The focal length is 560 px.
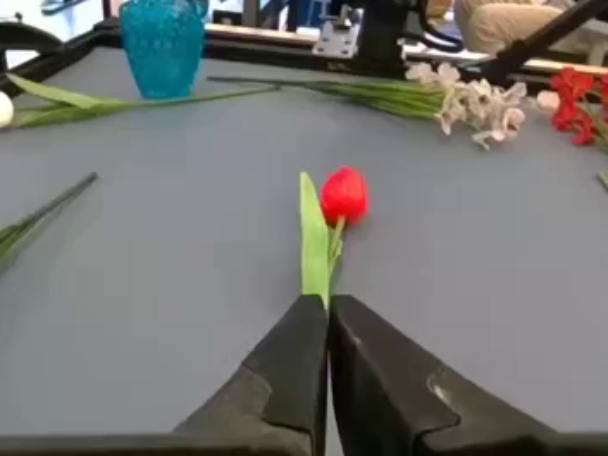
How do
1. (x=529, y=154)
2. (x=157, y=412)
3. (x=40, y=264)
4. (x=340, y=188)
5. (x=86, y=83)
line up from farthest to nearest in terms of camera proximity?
(x=86, y=83), (x=529, y=154), (x=340, y=188), (x=40, y=264), (x=157, y=412)

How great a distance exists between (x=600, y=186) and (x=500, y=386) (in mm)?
283

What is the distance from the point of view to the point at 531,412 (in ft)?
0.89

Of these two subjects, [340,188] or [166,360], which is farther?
[340,188]

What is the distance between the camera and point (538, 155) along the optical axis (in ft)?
1.76

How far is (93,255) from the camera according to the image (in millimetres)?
341

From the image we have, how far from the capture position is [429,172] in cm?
48.4

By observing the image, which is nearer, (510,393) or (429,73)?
(510,393)

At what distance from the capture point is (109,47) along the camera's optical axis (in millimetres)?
719

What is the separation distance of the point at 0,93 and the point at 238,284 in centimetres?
32.1

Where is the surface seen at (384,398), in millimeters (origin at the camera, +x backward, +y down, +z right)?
(-68, 21, 10)

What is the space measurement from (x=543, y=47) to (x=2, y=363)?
0.66 metres

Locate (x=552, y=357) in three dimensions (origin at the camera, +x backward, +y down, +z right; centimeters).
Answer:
(-30.5, 6.9, 13.2)

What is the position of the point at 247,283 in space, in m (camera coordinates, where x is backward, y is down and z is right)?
(-0.334, 0.033, -0.035)

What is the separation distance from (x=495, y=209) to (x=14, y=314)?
344mm

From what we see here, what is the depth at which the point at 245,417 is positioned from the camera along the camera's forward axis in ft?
0.20

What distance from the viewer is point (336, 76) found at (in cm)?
69.1

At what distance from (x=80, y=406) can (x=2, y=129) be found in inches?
13.21

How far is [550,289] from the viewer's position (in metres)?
0.36

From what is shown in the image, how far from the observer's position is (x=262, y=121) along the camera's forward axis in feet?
1.79

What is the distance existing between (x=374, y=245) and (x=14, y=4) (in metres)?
4.64

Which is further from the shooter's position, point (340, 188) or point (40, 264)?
point (340, 188)

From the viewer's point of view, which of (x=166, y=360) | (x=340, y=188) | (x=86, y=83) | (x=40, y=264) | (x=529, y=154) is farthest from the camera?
(x=86, y=83)
